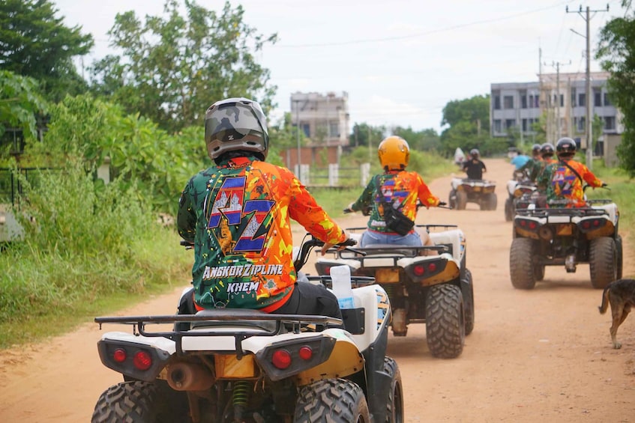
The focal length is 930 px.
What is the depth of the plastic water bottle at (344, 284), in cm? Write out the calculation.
Edge pixels: (339, 265), (344, 308)
True size ≈ 24.0 cm
Size in pixels = √((344 - 339)² + (308 - 265)²) = 43 px
Depth = focal length × true size / size in pixels = 930 × 24.0 / 43 = 519.1 cm
